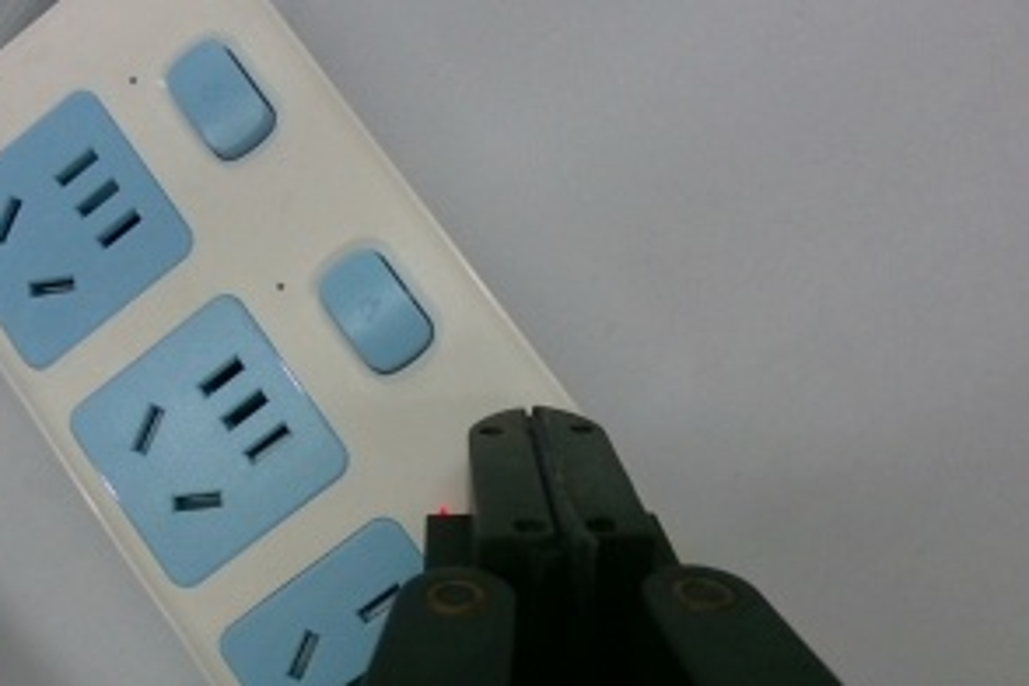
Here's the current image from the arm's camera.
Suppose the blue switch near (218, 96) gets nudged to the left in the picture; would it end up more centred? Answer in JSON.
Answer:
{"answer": "no"}
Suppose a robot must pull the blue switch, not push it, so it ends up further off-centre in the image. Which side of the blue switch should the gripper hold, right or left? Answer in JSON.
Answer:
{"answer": "left"}
